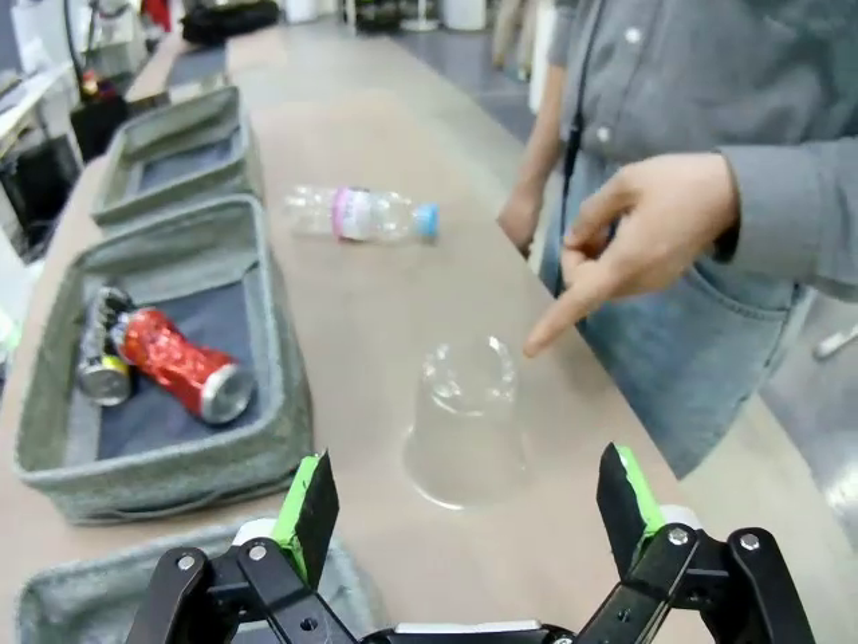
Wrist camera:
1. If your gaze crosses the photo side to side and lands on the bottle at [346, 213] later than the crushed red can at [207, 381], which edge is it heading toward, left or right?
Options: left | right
right
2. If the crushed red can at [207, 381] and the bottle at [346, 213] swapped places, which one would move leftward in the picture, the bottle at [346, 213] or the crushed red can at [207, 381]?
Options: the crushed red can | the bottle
the bottle
